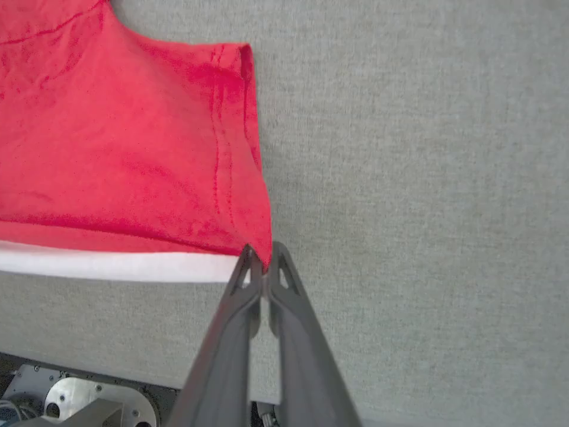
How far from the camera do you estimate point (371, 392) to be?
0.543 ft

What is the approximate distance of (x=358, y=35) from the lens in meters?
0.169

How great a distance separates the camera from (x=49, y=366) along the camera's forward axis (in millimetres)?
186

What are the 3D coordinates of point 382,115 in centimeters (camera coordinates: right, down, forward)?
(5.5, -5.5, 16.7)

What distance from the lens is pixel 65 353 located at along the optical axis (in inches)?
7.20

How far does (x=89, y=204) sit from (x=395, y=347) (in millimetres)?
190

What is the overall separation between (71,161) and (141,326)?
0.108 meters

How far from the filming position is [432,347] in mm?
163

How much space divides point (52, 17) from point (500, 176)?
0.913 feet

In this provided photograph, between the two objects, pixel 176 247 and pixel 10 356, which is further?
pixel 10 356

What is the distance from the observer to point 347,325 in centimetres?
16.6

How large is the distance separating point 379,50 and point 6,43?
0.228m

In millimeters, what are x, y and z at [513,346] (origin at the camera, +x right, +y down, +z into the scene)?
(126, 73, 164)

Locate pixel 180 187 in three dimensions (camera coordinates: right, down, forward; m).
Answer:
(-0.057, -0.014, 0.155)

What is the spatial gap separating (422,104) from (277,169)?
0.294 ft

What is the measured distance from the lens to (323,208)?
16.7cm

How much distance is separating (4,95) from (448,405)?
1.061 feet

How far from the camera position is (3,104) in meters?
0.165

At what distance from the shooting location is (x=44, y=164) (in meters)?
0.162
